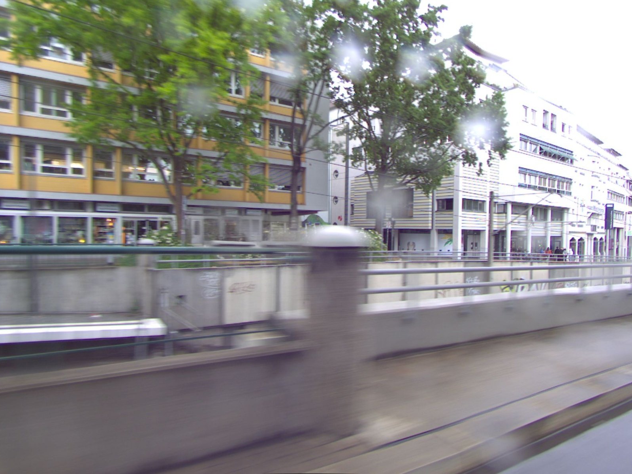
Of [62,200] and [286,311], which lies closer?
[286,311]

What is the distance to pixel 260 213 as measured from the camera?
30675 mm

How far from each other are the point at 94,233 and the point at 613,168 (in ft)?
266

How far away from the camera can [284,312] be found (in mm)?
13439

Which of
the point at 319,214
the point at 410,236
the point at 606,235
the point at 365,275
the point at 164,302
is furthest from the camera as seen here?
the point at 606,235

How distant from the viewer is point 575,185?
175ft

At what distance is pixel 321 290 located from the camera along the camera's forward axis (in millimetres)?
2657

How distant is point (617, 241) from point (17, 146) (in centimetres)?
9267

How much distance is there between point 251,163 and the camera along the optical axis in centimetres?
2997

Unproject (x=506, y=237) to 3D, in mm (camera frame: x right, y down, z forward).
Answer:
(20054, 70, 41111)

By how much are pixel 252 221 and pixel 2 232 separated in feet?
56.1

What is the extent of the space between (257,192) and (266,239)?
6484mm

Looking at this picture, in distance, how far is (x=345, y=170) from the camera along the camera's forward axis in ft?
164

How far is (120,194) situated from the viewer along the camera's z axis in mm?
24623

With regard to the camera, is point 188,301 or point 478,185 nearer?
point 188,301

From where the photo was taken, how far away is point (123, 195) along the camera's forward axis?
2470cm

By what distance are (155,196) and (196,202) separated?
2706 mm

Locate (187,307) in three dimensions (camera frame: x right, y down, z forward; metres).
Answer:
(-3.87, 2.04, 11.66)

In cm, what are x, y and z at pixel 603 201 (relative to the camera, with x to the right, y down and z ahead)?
(4797, -575, 6525)

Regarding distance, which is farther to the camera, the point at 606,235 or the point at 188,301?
the point at 606,235

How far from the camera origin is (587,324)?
652 cm

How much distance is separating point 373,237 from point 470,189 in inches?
653

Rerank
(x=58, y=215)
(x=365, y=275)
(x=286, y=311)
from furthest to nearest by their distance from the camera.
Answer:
(x=58, y=215) > (x=286, y=311) > (x=365, y=275)
